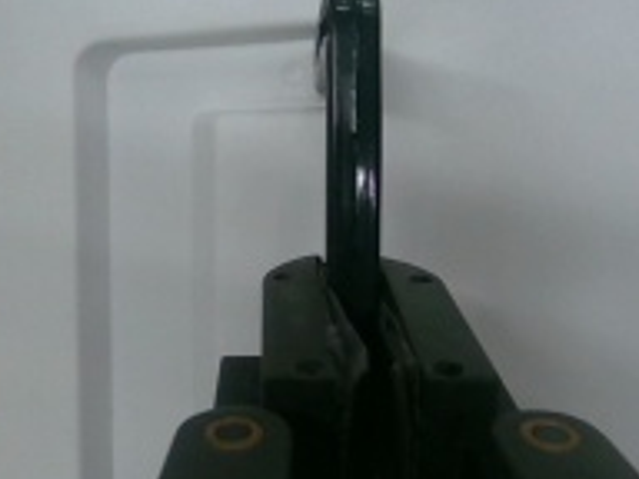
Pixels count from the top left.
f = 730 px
<question>So is the point at 131,68 further from the camera than 20 cm, would you say? Yes or no?</question>
<answer>No.</answer>
<question>What's the distance to the point at 41,447 from the camera position? Measure in centimeters. Just the number.</question>
<answer>15.9</answer>
<question>With the point at 264,464 as zero, what's the depth of the point at 14,314? Measure in centimeters. Just the number.</question>
<answer>9.2</answer>
<question>Range to the point at 161,350? Measure in centimeters. Just the number.</question>
<answer>15.4</answer>
<question>Find the distance between the point at 41,447 and the point at 161,350. Measure in centimeters. Just the number.</question>
<answer>3.7</answer>
<question>How far is the point at 54,31 from where the picture was taken? Measure in centimeters. Just the number.</question>
<answer>15.2</answer>
